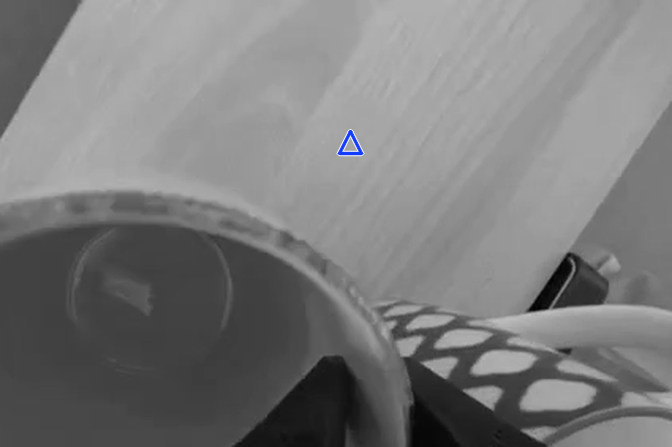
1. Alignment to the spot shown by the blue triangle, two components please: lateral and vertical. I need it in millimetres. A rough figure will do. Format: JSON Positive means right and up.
{"right_mm": -1, "up_mm": 43}
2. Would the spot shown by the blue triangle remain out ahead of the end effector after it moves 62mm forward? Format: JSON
{"answer": true}
